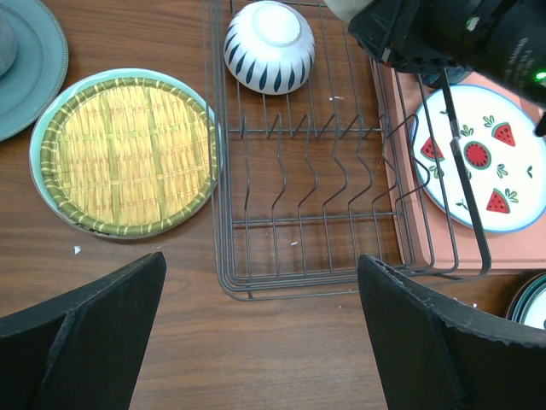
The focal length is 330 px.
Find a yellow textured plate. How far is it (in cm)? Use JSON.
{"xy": [128, 160], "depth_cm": 36.0}
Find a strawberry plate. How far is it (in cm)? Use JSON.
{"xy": [503, 153], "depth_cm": 44.5}
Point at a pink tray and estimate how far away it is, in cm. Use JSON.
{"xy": [518, 251], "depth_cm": 42.0}
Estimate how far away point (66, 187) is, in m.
0.332
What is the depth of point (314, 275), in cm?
38.3
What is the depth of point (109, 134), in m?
0.361
